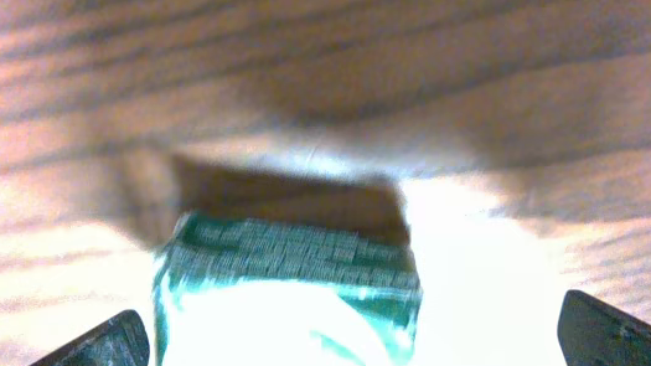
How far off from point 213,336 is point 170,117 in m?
0.053

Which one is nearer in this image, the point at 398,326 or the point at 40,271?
the point at 398,326

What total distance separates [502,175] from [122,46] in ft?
0.327

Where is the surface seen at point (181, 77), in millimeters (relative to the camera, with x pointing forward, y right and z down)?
(98, -34, -25)

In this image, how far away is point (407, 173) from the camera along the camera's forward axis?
105 millimetres

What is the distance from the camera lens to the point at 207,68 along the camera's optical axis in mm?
97

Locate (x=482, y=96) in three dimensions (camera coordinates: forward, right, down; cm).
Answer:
(9.8, 3.9, -2.1)

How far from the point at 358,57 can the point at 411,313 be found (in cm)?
6.0

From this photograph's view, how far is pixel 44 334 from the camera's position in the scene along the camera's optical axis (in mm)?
125

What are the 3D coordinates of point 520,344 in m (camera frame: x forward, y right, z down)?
(0.125, 0.063, 0.052)

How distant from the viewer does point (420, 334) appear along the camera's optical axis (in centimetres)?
12.4

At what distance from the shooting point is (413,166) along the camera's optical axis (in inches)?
4.12

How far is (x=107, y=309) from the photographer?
0.122 meters

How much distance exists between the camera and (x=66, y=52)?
9.6cm

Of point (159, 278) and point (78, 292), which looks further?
point (78, 292)

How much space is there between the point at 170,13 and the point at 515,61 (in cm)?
8.1

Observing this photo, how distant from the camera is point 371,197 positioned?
10.8 cm

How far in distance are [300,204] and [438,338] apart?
0.204 feet

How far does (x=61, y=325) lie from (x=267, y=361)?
0.244 ft

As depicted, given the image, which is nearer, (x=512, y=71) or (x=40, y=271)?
(x=512, y=71)

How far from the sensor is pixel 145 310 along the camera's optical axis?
12.2cm
